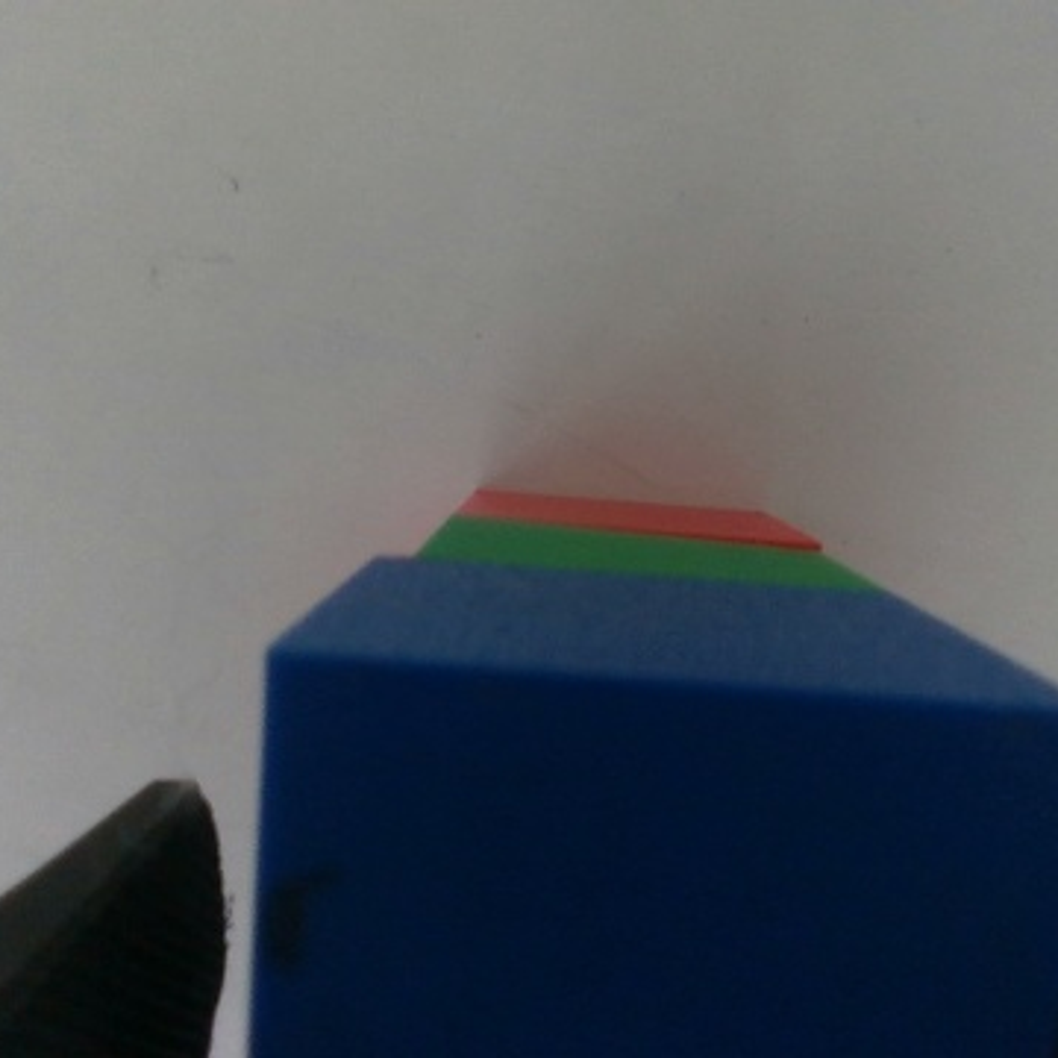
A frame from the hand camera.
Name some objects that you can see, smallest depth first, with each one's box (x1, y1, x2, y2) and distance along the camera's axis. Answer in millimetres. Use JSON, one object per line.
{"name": "green block", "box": [420, 517, 876, 591], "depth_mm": 177}
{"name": "red block", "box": [458, 488, 820, 553], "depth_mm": 203}

